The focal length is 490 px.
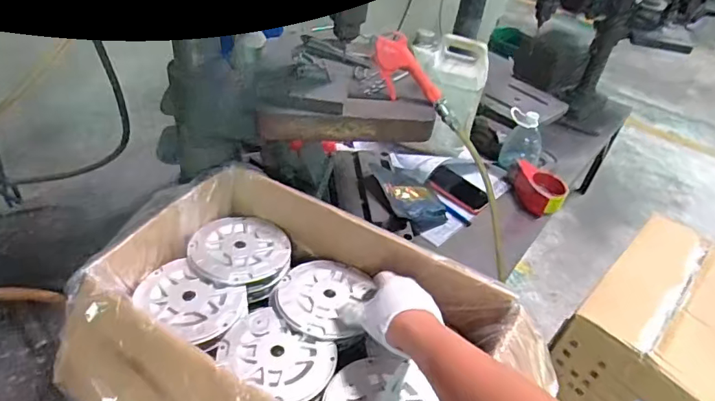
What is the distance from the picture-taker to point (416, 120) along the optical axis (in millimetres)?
729

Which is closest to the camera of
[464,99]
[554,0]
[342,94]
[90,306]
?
[90,306]

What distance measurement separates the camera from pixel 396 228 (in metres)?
0.89

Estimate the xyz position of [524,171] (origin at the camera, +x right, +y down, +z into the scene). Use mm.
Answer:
(374, -66, 1108)

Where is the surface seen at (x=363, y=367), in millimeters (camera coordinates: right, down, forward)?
(7, 195, 576)

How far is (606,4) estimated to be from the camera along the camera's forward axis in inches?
65.48

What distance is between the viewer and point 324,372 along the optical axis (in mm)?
570

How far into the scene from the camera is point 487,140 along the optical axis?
1565mm

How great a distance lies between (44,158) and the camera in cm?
104.9

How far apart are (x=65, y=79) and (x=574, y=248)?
1693 mm

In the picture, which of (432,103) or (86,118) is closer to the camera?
(432,103)

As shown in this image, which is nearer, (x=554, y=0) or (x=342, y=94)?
(x=342, y=94)

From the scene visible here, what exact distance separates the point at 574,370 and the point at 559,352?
0.04 metres

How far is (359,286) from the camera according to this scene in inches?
26.34

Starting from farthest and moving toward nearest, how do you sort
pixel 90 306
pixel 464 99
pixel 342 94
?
pixel 464 99 > pixel 342 94 > pixel 90 306

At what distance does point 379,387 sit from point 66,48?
3.193 ft

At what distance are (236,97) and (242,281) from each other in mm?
299

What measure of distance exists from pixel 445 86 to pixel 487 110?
1.211 ft

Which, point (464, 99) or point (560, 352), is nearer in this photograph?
point (560, 352)

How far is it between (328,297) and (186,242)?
215mm

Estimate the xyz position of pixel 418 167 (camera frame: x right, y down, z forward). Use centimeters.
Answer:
(13.3, -7.2, 108.2)

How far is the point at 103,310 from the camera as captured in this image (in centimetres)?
52.6

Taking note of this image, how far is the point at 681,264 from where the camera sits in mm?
1078
